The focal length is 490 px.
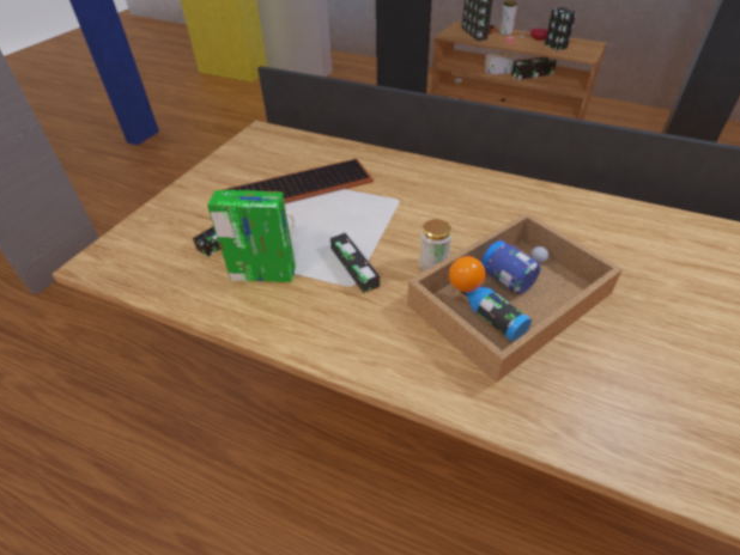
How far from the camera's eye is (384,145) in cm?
167.0

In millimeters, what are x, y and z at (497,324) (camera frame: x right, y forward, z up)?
(258, 988, -95)

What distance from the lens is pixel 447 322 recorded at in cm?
97.8

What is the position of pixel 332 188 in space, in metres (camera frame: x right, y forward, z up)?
(-0.107, 1.396, 0.254)

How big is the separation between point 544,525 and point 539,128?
118.9 centimetres

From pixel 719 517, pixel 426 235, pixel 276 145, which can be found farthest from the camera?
pixel 276 145

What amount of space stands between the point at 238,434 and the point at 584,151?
4.764 feet

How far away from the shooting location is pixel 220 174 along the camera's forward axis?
149.1 cm

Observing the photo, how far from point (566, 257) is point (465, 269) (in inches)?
11.85

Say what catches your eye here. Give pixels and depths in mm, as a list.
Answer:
- box (355, 262): 1130 mm
- jar (435, 243): 1076 mm
- bottle (498, 312): 986 mm
- keyboard (313, 181): 1420 mm

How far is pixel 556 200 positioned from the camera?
1352mm

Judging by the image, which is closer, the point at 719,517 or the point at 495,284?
the point at 719,517

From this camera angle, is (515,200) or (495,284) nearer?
(495,284)

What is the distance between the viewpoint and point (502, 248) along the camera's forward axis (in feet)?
3.56

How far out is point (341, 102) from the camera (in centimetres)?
163.2

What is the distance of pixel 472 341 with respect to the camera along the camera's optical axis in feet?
3.06

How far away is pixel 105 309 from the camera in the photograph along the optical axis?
7.168ft

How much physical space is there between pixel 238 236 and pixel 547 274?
27.76 inches
